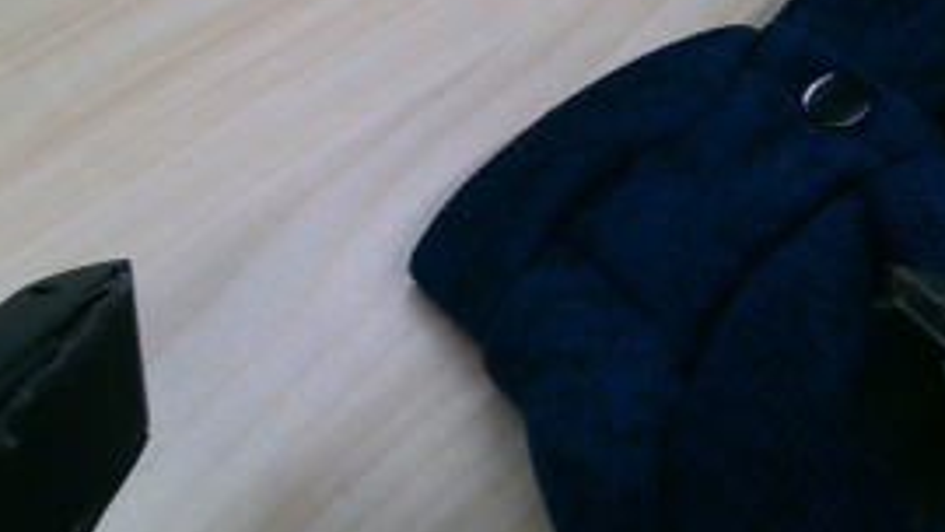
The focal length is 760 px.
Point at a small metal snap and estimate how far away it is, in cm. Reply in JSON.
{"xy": [838, 99], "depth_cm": 13.5}
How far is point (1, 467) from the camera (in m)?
0.064
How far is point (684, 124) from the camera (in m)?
0.132
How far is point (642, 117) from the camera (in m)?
0.132
